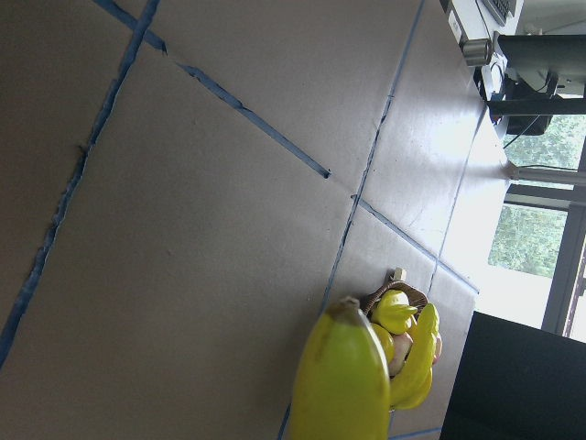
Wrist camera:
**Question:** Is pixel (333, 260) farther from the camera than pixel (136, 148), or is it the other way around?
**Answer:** pixel (333, 260)

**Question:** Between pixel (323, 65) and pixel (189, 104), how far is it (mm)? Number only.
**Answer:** 212

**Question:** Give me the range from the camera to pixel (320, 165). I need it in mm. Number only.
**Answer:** 564

